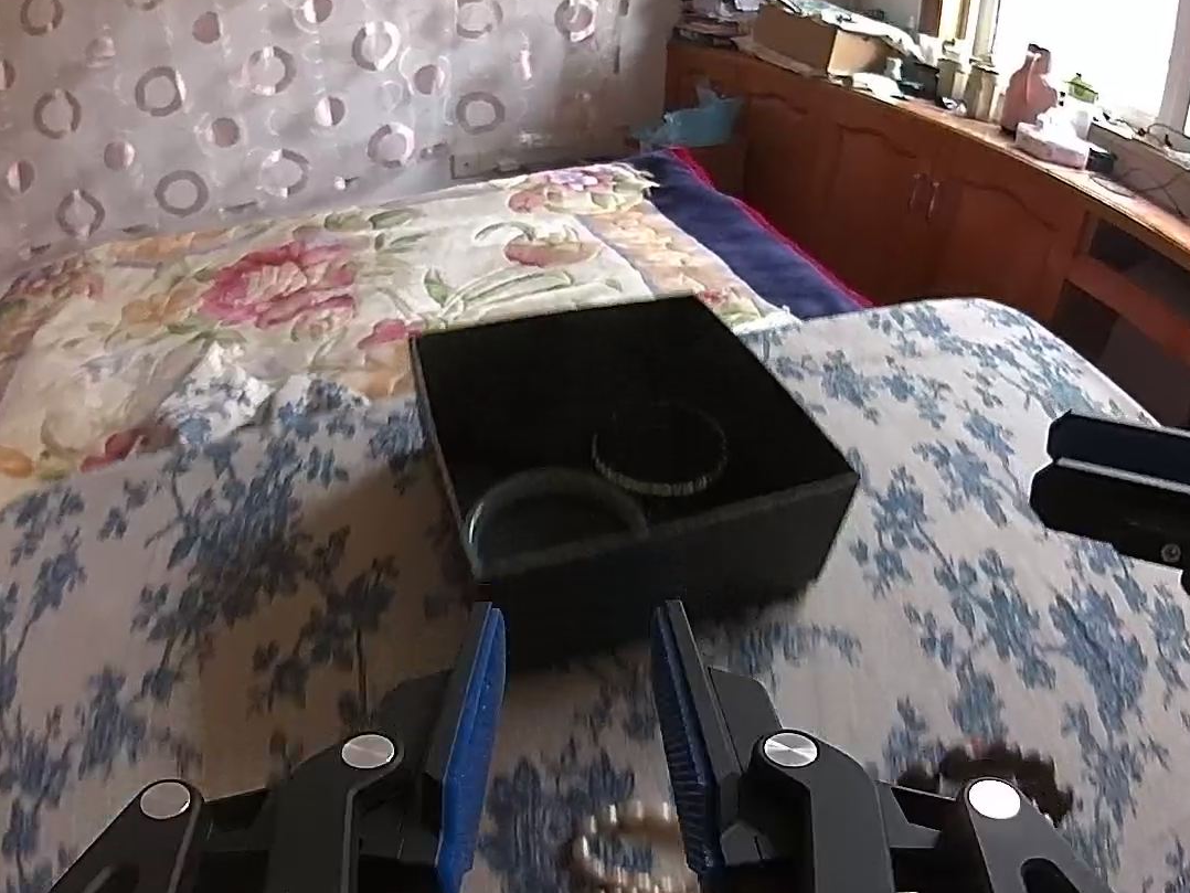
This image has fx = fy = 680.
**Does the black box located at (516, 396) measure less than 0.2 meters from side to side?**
Yes

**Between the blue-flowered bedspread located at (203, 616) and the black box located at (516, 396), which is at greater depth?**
The black box

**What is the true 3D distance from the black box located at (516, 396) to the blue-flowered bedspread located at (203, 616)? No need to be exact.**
Roughly 0.16 meters

